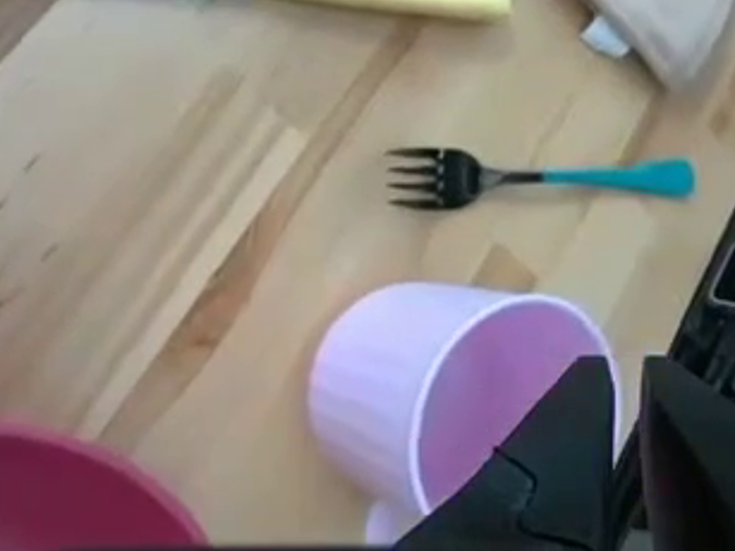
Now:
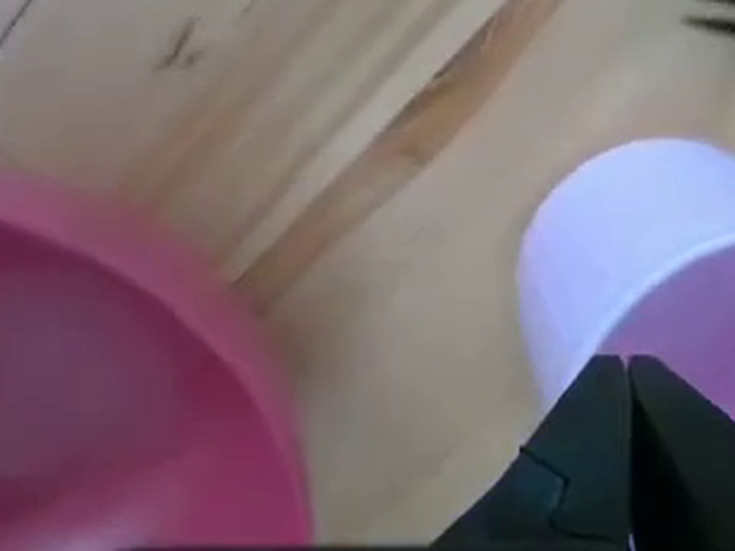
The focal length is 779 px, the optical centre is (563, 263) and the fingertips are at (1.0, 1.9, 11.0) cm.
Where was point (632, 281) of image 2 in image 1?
[423, 370]
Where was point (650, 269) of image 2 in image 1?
[431, 358]
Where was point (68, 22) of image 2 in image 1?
out of view
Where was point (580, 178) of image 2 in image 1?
[345, 323]
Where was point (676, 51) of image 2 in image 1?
[379, 227]
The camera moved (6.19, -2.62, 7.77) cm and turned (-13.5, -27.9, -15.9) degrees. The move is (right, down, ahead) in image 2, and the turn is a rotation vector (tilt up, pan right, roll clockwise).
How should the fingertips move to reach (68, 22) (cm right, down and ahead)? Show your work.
Same point in image 1: out of view, so can't triangulate
Depth ≈ 19.0 cm
Right of the camera = (x − centre x) × depth ÷ focal length = (68 − 563) × 19.0 ÷ 779 = -12.1 cm
Down from the camera = (y − centre y) × depth ÷ focal length = (22 − 263) × 19.0 ÷ 779 = -5.9 cm
Offset = (right, down, depth) − fingertips = (-12.1, -5.9, 19.0) − (1.0, 1.9, 11.0) = (-13.1, -7.8, 8.0) cm
Between the fingers? no
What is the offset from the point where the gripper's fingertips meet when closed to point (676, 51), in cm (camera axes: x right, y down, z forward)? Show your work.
Same point in image 1: (379, 227)
Lens distortion: small
Without the rotation = (379, 227) rotated by (13.5, 27.9, 15.9) degrees = (809, 37)
Disparity in x = 809 − 676 = 133 px
Pixels from centre = 809 − 563 = 246 px
Depth = (focal length × move right − pixels from centre × move ahead) ÷ disparity = (779 × 6.19 − 246 × 7.77) ÷ 133 = (4822.01 − 1911.42) ÷ 133 = 2910.59 ÷ 133 = 21.9 cm
Right of the camera = (x − centre x) × depth ÷ focal length = (676 − 563) × 21.9 ÷ 779 = 3.2 cm
Down from the camera = (y − centre y) × depth ÷ focal length = (51 − 263) × 21.9 ÷ 779 = -6.0 cm
Offset = (right, down, depth) − fingertips = (3.2, -6.0, 21.9) − (1.0, 1.9, 11.0) = (2.2, -7.9, 10.9) cm
Between the fingers? no
